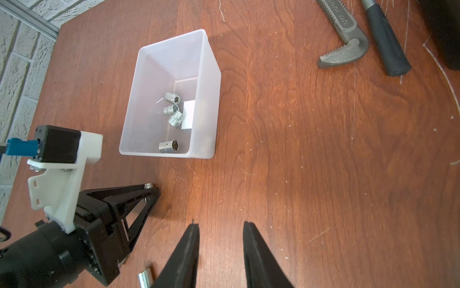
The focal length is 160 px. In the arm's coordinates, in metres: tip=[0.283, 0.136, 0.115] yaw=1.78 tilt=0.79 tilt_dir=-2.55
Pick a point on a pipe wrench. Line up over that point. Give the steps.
Pipe wrench: pixel (347, 41)
Where the gripper would land: (256, 210)
Gap right in the image ≈ 0.116 m
Gap up in the image ≈ 0.177 m
Image right, in the arm's axes = (cos(yaw), sin(yaw)) = (cos(1.78), sin(1.78)) = (-0.208, 0.978)
Image up, in the arm's axes = (-sin(yaw), cos(yaw)) = (-0.978, -0.208)
Move = gap right · image right + gap up · image up = 0.116 · (-0.208, 0.978) + 0.177 · (-0.978, -0.208) = (-0.197, 0.077) m
Target = tip + move = (0.283, 0.136) + (-0.197, 0.077) = (0.086, 0.213) m
Length of the move = √((-0.197)² + 0.077²) = 0.212 m
Lined up to begin with (within 0.02 m)? 0.212 ≥ 0.02, so no
